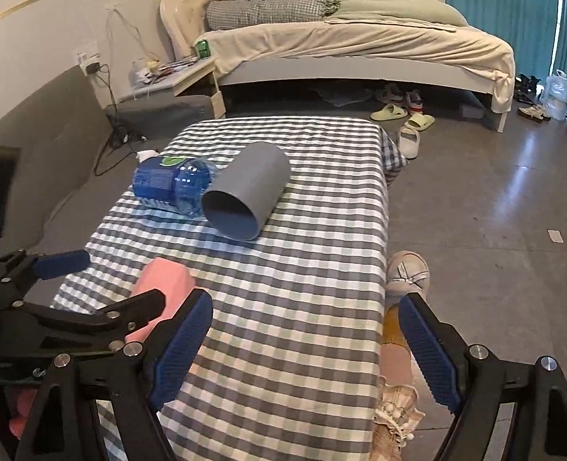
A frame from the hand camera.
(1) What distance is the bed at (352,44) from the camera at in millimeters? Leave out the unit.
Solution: 1219
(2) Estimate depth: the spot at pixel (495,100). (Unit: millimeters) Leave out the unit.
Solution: 1119
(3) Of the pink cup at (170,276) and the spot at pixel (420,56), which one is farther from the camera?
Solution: spot at pixel (420,56)
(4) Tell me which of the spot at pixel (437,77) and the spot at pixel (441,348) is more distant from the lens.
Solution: spot at pixel (437,77)
